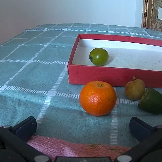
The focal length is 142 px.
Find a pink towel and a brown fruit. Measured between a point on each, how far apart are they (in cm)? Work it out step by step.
Pink towel: at (79, 146), depth ≈ 12.3 cm
Brown fruit: at (134, 89), depth ≈ 17.9 cm
Difference across the image ≈ 8.7 cm
Depth difference = 17.9 - 12.3 = 5.6 cm
Straight-line distance = √(difference across the image² + depth difference²) = √(8.7² + 5.6²) = 10.3 cm
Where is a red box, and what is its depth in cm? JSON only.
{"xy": [125, 76], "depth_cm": 20.1}
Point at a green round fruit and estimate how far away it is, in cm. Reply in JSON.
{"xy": [98, 56], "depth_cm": 25.3}
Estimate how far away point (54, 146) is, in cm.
11.8
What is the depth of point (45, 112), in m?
0.17
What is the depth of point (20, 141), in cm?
7.6
